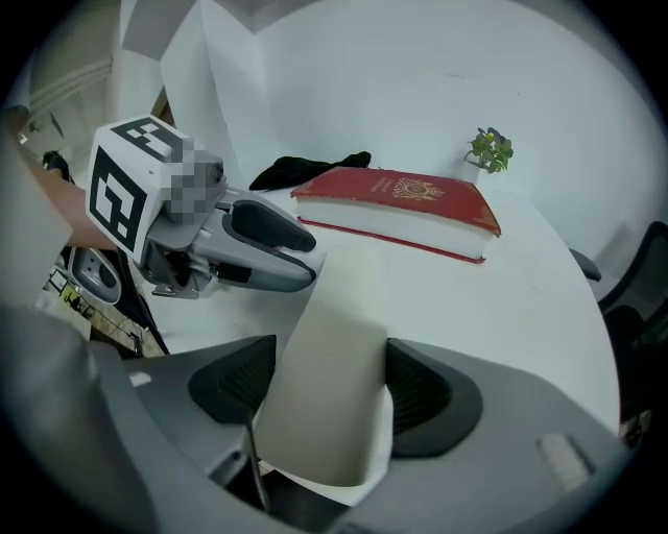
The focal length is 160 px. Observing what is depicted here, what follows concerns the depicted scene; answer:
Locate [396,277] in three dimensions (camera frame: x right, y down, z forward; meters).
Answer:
(0.064, 0.014, 0.154)

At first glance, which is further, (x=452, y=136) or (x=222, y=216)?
(x=452, y=136)

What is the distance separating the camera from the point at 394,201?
167mm

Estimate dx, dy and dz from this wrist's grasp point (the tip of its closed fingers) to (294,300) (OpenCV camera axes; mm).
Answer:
(-30, -17, 42)

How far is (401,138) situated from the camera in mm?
338

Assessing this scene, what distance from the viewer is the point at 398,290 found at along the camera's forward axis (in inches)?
5.66

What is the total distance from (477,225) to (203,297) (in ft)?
1.040

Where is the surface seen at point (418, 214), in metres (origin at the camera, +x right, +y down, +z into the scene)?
(0.091, -0.054, 0.153)

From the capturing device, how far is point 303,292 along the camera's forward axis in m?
0.154

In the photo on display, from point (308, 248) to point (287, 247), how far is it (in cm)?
2.6

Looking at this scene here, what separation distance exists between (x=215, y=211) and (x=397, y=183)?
242mm

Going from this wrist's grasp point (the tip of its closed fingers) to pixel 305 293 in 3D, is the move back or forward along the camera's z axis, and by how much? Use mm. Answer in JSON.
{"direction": "forward", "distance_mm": 47}

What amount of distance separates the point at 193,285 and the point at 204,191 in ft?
0.292

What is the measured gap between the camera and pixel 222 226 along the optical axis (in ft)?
0.337

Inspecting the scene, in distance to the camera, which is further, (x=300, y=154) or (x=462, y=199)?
(x=300, y=154)

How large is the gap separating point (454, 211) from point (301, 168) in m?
0.374

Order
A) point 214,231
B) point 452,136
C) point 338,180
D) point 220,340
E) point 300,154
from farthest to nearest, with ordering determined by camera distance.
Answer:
point 300,154 → point 452,136 → point 338,180 → point 220,340 → point 214,231

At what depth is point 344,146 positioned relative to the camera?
412 mm

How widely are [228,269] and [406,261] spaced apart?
0.171 metres

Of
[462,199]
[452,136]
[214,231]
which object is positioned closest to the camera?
[214,231]

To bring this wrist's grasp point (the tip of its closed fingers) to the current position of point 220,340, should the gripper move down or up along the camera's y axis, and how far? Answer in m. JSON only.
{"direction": "down", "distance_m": 0.019}

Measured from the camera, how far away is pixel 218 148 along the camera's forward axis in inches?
12.69

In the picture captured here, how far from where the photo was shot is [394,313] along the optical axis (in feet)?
0.422

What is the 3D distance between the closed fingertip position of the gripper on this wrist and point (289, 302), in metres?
0.056

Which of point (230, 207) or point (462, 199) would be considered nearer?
point (230, 207)

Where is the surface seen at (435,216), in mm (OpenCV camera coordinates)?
(107, -50, 144)

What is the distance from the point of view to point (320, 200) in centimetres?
20.3
